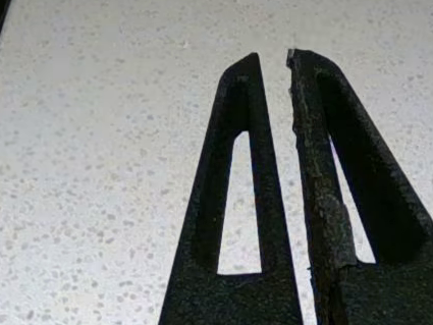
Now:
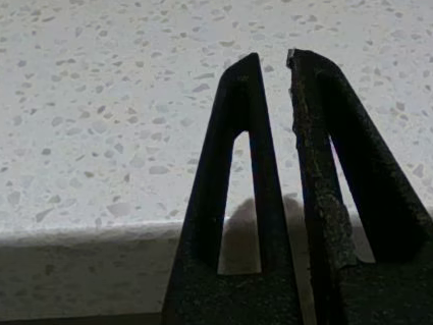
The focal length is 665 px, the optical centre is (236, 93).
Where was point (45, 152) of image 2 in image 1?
out of view
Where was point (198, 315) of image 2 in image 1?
on the gripper
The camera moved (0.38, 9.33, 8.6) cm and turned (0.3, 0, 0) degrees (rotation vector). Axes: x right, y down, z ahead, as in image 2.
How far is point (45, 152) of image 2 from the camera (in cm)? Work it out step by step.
Match in image 1: out of view, so can't triangulate
Depth by eye: about 17.5 cm
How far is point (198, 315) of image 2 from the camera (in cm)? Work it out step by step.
Match in image 1: it moves with the camera, so can't triangulate
Depth by eye: about 7.8 cm
